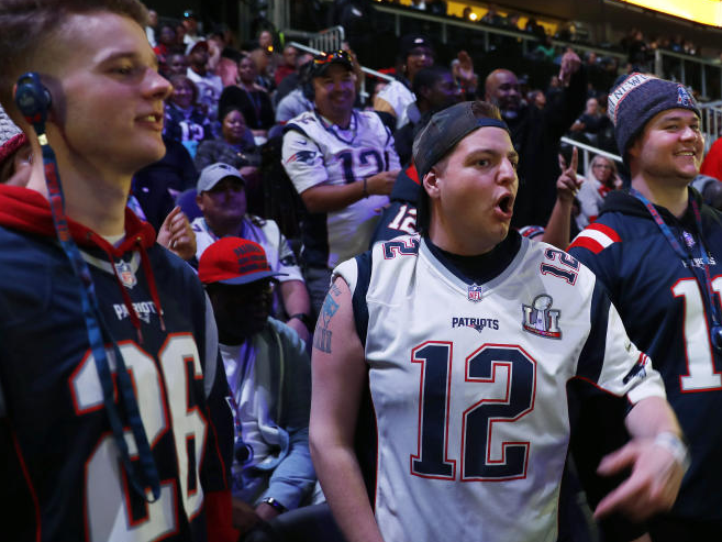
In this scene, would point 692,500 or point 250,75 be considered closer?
point 692,500

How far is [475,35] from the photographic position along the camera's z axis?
17166 millimetres

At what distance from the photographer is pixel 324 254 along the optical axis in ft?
15.3

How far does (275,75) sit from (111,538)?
10258mm

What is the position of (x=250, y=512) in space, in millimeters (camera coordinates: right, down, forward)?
(-232, 508, 1904)

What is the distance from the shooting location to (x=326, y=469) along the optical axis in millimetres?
1951

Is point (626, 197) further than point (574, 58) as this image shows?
No

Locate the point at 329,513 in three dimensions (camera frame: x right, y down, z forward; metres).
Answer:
(-0.09, 0.69, 2.56)

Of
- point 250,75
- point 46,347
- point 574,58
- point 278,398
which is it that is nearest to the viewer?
point 46,347

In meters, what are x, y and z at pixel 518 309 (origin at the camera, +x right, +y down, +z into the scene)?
(0.34, 0.08, 1.96)

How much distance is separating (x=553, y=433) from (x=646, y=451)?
291 millimetres

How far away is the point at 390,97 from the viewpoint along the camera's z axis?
6608 mm

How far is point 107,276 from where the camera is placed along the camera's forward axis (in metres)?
1.53

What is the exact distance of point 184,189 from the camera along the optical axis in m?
5.59

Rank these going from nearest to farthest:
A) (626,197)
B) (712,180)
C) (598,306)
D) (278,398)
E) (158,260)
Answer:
(158,260), (598,306), (626,197), (278,398), (712,180)

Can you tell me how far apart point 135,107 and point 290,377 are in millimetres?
1749

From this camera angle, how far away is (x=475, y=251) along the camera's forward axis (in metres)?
2.08

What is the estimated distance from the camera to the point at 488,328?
76.0 inches

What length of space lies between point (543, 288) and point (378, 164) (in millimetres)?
2773

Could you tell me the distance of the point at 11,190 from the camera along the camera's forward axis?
148 centimetres

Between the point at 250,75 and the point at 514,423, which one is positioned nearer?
the point at 514,423

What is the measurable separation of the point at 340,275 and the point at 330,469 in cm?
44

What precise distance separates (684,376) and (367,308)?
0.96 metres
